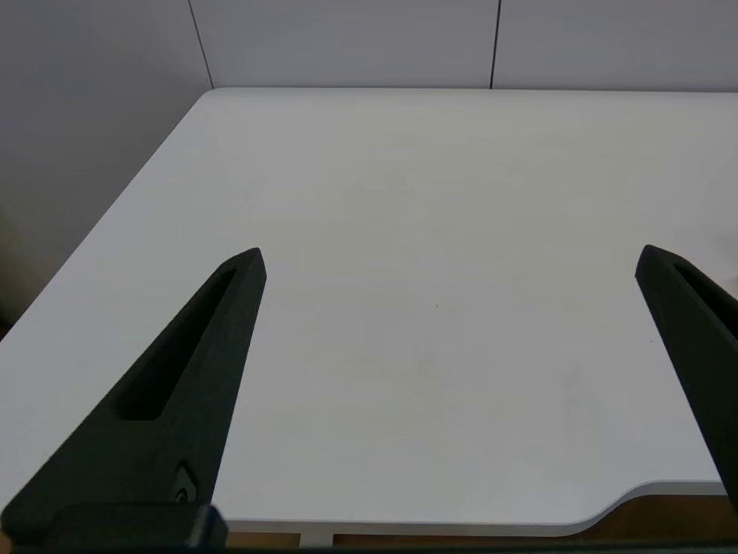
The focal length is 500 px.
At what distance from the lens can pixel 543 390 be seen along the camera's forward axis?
32.3 centimetres

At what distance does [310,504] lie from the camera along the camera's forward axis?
0.28 metres

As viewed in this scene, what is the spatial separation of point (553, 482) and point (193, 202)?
41.0 centimetres

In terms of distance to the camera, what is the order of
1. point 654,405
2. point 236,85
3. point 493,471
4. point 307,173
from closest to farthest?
point 493,471 → point 654,405 → point 307,173 → point 236,85

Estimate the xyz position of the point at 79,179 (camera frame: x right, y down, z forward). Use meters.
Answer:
(-0.480, -0.162, 0.881)

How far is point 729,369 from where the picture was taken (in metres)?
0.08

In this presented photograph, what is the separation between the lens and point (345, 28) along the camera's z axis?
0.66 m

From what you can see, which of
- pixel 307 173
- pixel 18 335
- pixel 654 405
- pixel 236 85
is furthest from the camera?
pixel 236 85

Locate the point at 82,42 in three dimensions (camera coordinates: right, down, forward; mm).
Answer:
(-384, -316, 714)

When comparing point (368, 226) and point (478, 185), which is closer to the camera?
point (368, 226)

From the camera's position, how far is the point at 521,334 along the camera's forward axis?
1.179 ft

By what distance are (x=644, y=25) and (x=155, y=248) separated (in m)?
0.64

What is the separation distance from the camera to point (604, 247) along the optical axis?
1.391 feet

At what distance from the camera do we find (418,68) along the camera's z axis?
0.68 m

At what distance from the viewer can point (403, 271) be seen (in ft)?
1.37

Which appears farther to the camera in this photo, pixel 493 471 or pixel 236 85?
pixel 236 85

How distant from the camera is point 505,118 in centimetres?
61.3

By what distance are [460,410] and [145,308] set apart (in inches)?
10.10

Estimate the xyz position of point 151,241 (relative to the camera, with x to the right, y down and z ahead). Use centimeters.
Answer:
(-19.4, -3.1, 46.8)

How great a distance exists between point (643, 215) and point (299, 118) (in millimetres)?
420

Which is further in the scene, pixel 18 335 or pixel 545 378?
pixel 18 335

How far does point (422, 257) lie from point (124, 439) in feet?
1.21

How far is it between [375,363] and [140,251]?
0.24 metres
